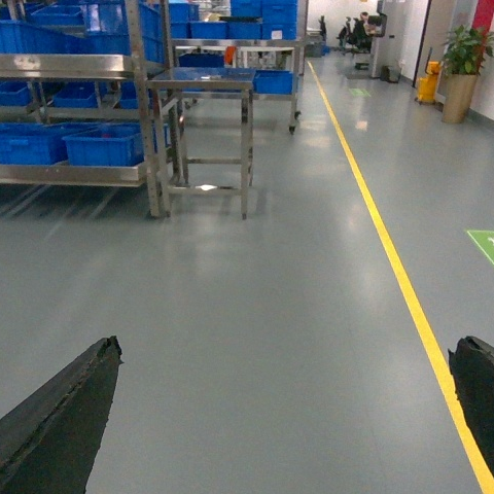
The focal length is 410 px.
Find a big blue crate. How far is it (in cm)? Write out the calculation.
Position in the image: (110, 144)
Endpoints: (66, 145), (142, 145)
Apparent size = 142 - 66 = 76 px
Physical size: about 40.3 cm
Depth = focal length * physical size / apparent size = 410 * 40.3 / 76 = 217.4 cm
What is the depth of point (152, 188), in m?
2.405
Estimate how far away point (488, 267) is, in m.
2.054
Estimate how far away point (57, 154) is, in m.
2.335
